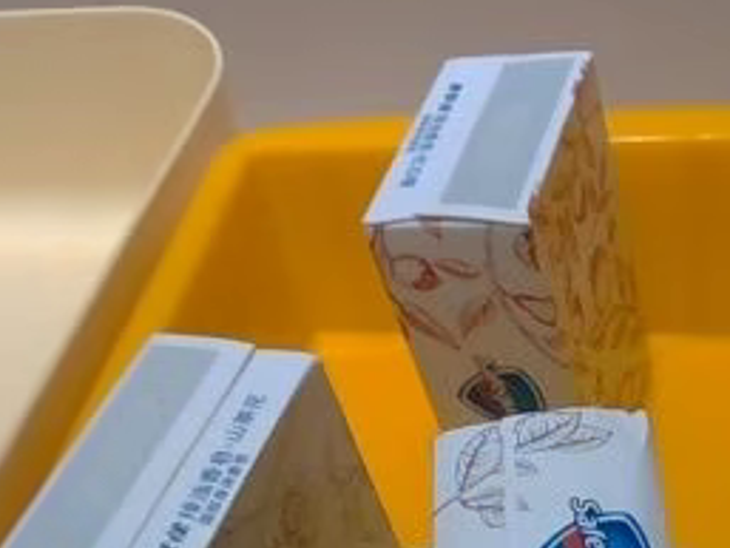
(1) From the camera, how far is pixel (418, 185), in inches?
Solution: approx. 8.8 in
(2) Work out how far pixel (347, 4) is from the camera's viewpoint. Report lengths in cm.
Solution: approx. 39.2 cm
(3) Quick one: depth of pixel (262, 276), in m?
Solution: approx. 0.311 m
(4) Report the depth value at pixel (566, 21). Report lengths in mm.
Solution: approx. 376 mm
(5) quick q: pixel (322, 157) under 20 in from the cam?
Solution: yes
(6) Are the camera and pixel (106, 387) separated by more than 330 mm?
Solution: no
